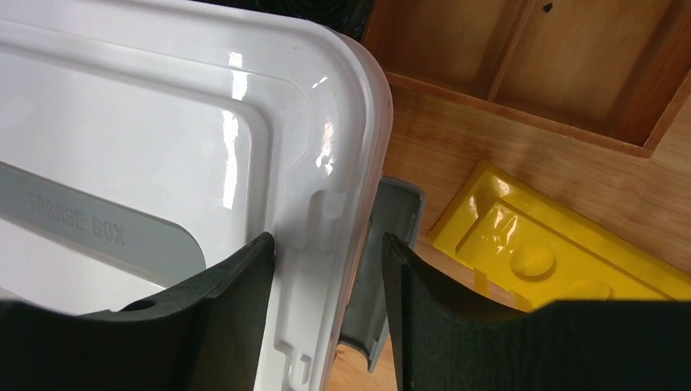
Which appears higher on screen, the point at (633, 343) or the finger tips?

the finger tips

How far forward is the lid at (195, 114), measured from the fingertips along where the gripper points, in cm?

3.0 cm

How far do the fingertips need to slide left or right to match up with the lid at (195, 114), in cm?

left by 5.2 cm

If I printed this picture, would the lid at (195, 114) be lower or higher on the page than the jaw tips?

higher

